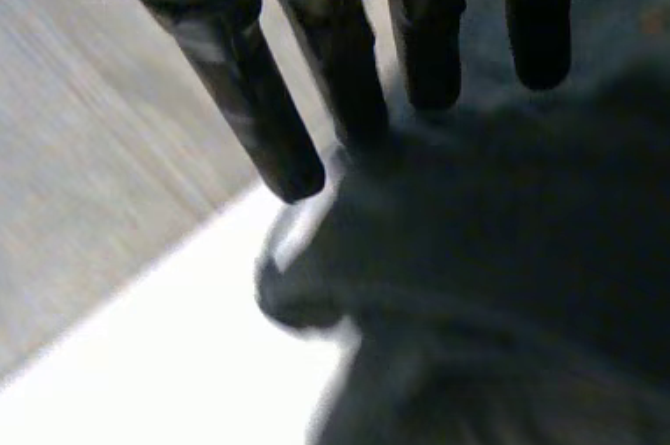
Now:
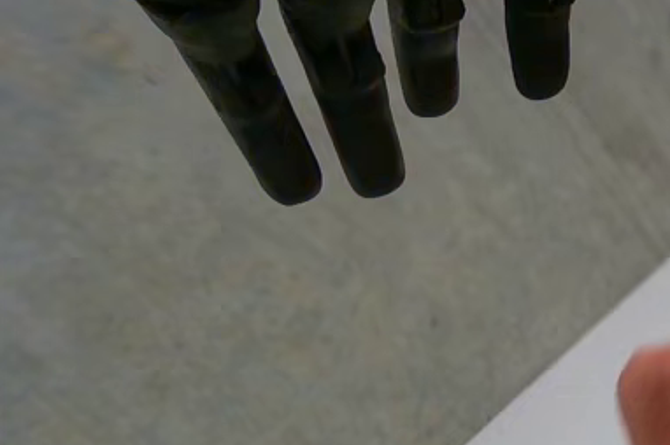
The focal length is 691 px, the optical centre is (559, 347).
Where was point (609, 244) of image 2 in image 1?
[125, 202]
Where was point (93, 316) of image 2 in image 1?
out of view
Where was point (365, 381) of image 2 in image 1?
out of view
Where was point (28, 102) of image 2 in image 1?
out of view
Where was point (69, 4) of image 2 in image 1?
out of view
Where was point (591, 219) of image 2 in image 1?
[95, 171]
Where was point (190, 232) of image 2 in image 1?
out of view
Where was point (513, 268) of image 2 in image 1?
out of view
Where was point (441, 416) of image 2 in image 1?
out of view
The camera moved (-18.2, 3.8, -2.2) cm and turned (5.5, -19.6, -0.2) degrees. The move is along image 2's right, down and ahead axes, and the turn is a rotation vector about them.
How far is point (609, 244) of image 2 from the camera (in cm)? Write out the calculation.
Same point in image 1: (125, 202)
Lens distortion: small
With the camera's turn undone = (125, 202) rotated by (-5.5, 19.6, 0.2) degrees = (409, 284)
Shift in x = 409 - 609 = -200 px
Pixels from centre = 409 - 559 = -150 px
Depth = (focal length × move right - pixels from centre × move ahead) / shift = (691 × (-18.2) - (-150) × (-2.2)) / (-200) = (-12576.2 - 330) / (-200) = -12906.2 / (-200) = 64.5 cm
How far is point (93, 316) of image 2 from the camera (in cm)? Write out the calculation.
Same point in image 1: out of view, so can't triangulate
Depth ≈ 51.4 cm
